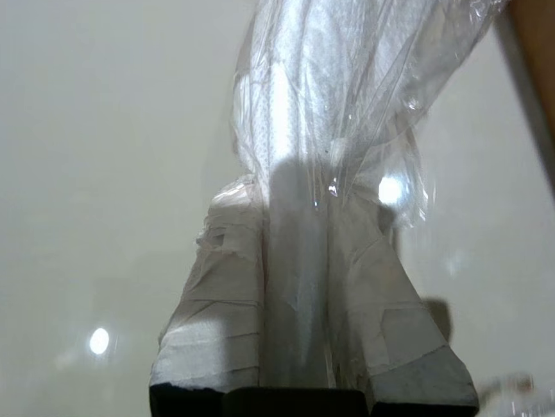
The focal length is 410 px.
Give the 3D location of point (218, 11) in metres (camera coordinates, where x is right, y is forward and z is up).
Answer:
(-0.027, 0.186, 0.089)

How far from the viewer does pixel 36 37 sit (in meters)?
0.201

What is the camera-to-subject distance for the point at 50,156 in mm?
200

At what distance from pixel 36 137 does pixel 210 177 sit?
0.094 m

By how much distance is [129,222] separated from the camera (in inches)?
7.63

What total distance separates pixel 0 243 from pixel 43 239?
26mm

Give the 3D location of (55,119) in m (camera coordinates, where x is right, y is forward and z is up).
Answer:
(-0.110, 0.199, 0.044)

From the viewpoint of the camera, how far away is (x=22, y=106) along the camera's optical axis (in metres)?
0.202

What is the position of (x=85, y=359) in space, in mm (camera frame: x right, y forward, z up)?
(-96, 199, -75)

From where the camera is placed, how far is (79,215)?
198 mm

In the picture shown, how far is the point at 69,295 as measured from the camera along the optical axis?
7.85 inches

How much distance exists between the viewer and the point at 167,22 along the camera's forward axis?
190 mm

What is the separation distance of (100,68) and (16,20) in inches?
2.17

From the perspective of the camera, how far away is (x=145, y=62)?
0.192 meters

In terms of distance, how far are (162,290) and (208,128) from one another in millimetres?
79

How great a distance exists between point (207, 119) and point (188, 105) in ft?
0.036

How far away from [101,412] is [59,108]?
152 mm

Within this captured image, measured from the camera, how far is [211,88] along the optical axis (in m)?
0.187
